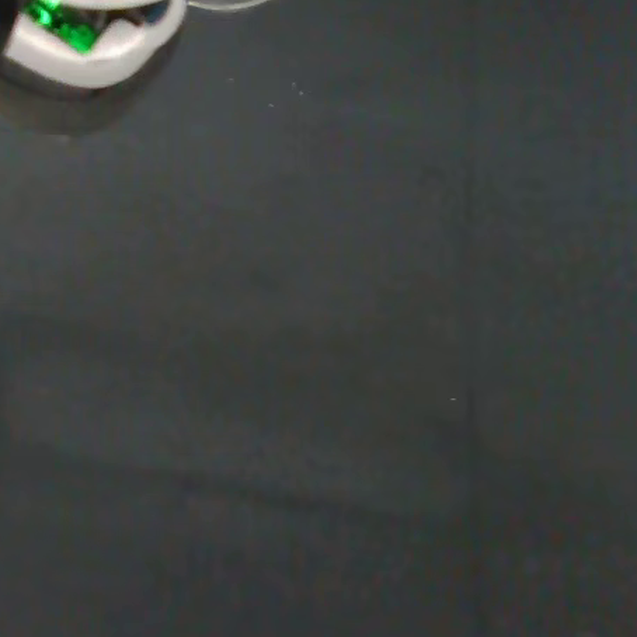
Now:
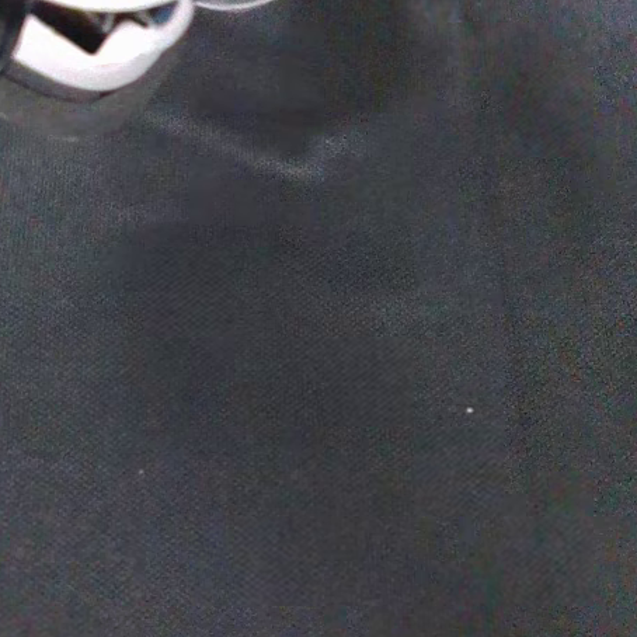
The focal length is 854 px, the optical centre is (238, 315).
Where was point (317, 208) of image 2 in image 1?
[414, 310]
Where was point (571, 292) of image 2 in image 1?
[506, 358]
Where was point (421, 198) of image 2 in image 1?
[453, 313]
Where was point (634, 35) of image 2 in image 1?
[544, 267]
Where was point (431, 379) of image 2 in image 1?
[450, 379]
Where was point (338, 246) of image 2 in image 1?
[420, 325]
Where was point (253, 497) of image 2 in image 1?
[381, 408]
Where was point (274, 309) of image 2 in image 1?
[394, 344]
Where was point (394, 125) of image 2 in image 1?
[446, 284]
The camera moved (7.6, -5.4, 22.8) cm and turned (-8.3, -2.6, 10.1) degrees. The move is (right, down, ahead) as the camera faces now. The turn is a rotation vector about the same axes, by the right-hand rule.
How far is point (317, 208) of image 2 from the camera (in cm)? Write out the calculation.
Match in image 1: (414, 310)
Lens distortion: small
Without the rotation = (414, 310) rotated by (8.3, 2.6, -10.1) degrees = (443, 150)
Parallax in x = 443 - 317 = 126 px
Pixels from centre = 443 - 238 = 205 px
Depth = (focal length * move right - pixels from centre * move ahead) / parallax = (854 * 7.6 - 205 * 22.8) / 126 = (6490.4 - 4674) / 126 = 1816.4 / 126 = 14.4 cm
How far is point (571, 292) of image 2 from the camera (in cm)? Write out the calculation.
Match in image 1: (506, 358)
Lens distortion: small
Without the rotation = (506, 358) rotated by (8.3, 2.6, -10.1) degrees = (544, 182)
Parallax in y = 182 - 292 = -110 px
Pixels from centre = 182 - 315 = -133 px
Depth = (focal length * move down - pixels from centre * move ahead) / parallax = (854 * (-5.4) - (-133) * 22.8) / (-110) = (-4611.6 - (-3032.4)) / (-110) = -1579.2 / (-110) = 14.4 cm
